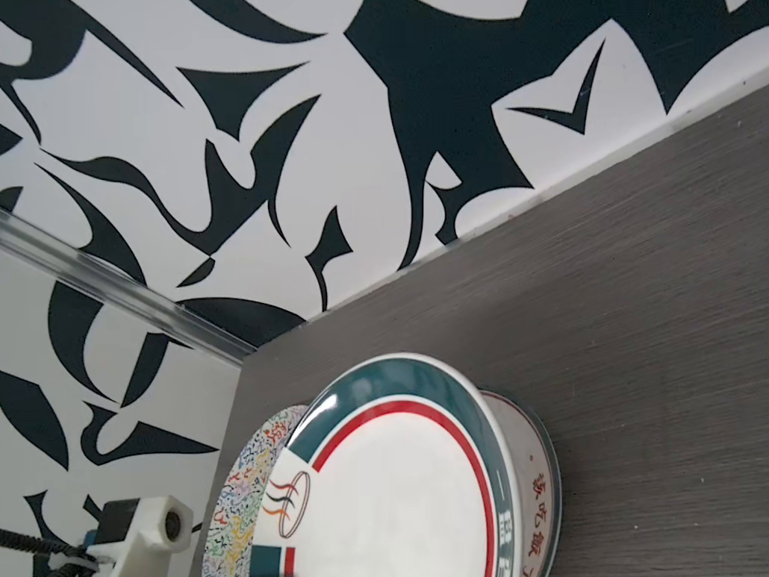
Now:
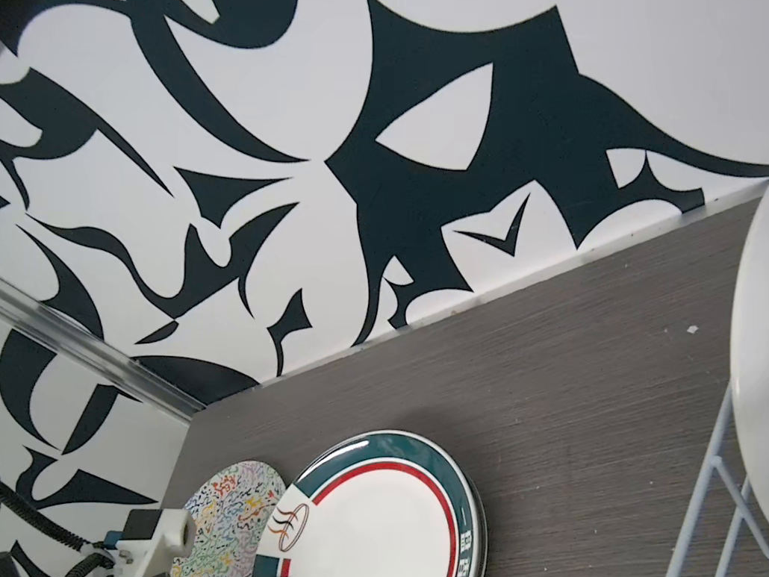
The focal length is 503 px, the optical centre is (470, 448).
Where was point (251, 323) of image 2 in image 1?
[288, 253]
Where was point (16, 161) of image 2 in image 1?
[15, 85]
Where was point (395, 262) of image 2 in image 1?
[438, 160]
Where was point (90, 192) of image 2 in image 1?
[97, 113]
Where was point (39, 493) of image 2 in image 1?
[103, 447]
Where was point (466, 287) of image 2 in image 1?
[525, 182]
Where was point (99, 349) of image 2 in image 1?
[144, 296]
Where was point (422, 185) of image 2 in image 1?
[464, 49]
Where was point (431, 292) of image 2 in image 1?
[483, 194]
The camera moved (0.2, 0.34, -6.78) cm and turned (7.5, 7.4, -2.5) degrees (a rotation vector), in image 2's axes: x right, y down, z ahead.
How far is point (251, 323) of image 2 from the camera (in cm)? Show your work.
Same point in image 1: (288, 253)
Lens distortion: small, but non-square pixels can throw off triangulation
Depth ≈ 65.6 cm
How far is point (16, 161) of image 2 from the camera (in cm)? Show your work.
Same point in image 1: (15, 85)
Lens distortion: small, but non-square pixels can throw off triangulation
Depth ≈ 49.0 cm
